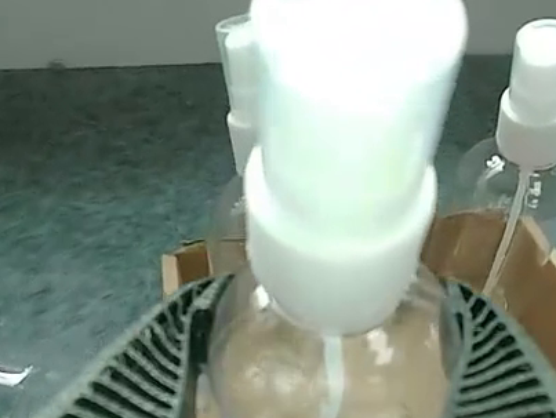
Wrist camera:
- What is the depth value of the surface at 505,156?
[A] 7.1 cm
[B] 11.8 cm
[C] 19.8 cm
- C
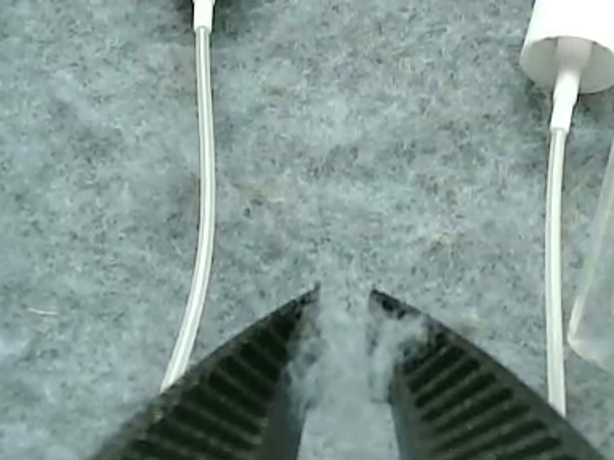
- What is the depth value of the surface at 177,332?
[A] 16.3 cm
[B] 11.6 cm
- A
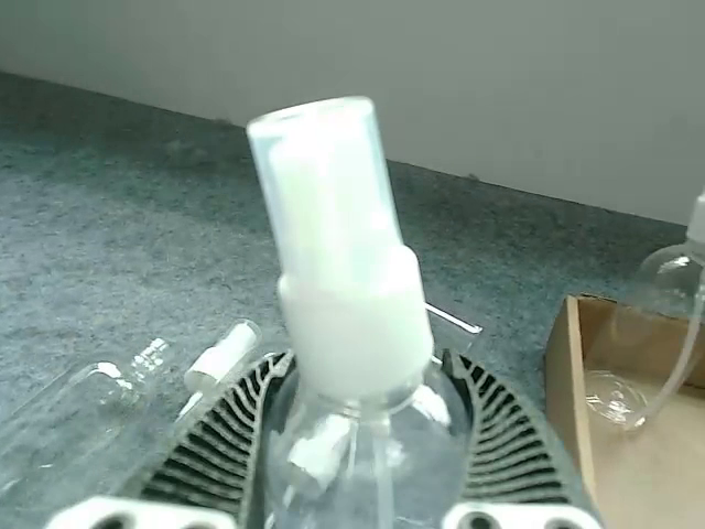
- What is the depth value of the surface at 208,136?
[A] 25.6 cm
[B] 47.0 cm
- B
